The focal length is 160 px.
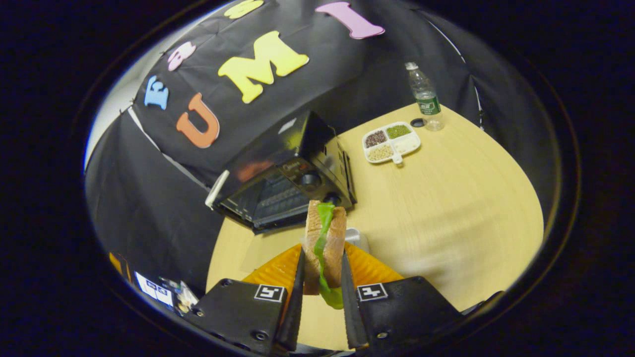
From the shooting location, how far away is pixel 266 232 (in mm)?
469

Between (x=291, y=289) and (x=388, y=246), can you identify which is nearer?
(x=291, y=289)

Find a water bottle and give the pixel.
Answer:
(424, 96)

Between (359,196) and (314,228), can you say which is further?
(359,196)

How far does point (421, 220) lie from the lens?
9.24 inches

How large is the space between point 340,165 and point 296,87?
431 mm

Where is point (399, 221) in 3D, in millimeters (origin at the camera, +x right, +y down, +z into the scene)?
(149, 86, 262)

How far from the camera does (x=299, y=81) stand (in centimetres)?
49.6

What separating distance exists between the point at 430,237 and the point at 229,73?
88.6cm

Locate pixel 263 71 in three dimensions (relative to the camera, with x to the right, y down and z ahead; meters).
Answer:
(-0.221, -0.496, 0.457)

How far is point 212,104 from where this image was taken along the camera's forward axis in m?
0.542

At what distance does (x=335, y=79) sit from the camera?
0.479m

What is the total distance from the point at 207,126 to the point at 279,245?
29.09 inches

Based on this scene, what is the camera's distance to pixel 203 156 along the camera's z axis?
771 mm

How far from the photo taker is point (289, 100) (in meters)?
0.562

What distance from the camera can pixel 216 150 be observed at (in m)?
0.746

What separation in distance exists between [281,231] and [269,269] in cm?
36.6

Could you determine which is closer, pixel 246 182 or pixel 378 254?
pixel 378 254

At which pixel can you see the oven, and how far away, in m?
(283, 153), 0.270 m
